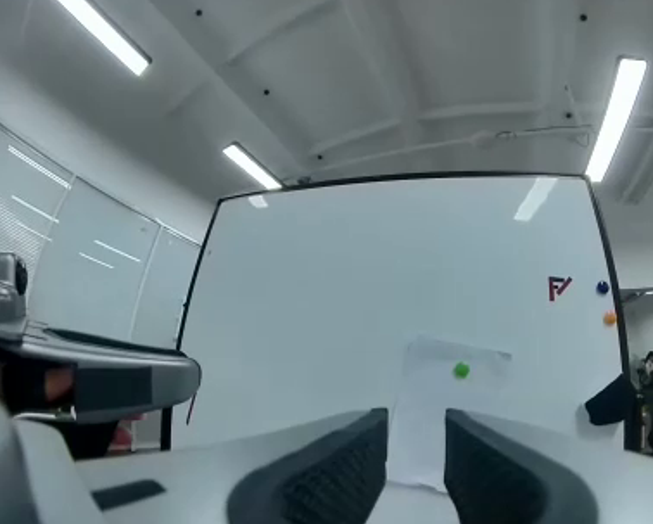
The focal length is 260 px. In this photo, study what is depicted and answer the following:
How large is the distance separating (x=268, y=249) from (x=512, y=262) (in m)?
0.67

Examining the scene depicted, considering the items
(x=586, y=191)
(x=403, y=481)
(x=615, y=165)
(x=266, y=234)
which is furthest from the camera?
(x=615, y=165)

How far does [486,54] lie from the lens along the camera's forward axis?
181.8 centimetres

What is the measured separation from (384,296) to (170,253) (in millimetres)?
3608

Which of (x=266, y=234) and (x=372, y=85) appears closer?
(x=266, y=234)

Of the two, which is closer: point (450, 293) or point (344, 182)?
point (450, 293)

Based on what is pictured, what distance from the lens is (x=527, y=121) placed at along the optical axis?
2247mm

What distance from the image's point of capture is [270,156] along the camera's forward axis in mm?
3698

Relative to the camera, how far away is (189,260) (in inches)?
144.67

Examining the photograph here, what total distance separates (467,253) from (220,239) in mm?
801

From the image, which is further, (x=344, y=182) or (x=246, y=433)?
(x=344, y=182)

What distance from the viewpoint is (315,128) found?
3.37m

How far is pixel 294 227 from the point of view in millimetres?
806

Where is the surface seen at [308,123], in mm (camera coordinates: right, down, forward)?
(-304, -1783, 3310)

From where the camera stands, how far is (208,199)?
14.202ft

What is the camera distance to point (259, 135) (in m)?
3.35

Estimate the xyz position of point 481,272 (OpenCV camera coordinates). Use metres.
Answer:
(0.345, 0.021, 0.517)

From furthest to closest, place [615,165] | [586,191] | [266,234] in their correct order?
[615,165]
[266,234]
[586,191]

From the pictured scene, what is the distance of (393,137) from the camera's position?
3.17 metres

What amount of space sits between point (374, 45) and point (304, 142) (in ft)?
5.75

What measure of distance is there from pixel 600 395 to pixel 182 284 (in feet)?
13.43

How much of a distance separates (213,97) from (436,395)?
11.825 feet

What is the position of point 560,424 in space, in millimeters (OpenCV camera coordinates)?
(437, 328, 318)
